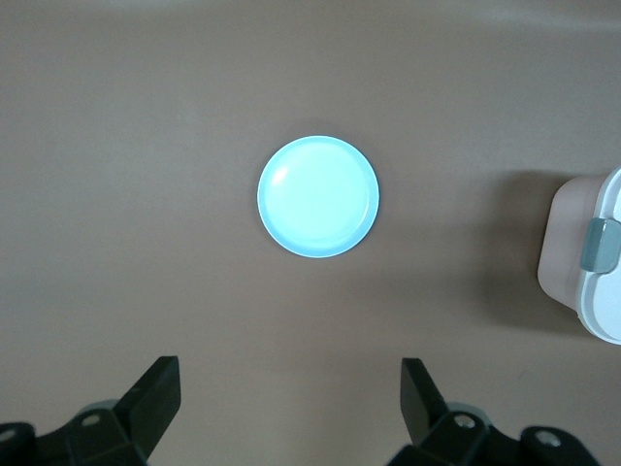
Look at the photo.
How far must I push the gripper forward so the fingertips line up with the blue plate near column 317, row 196, in m?

0.434 metres.

What move in the plane normal to the approach direction makes the tool tip face the blue plate head-on, in m?

0.016 metres to the right, 0.088 metres up.

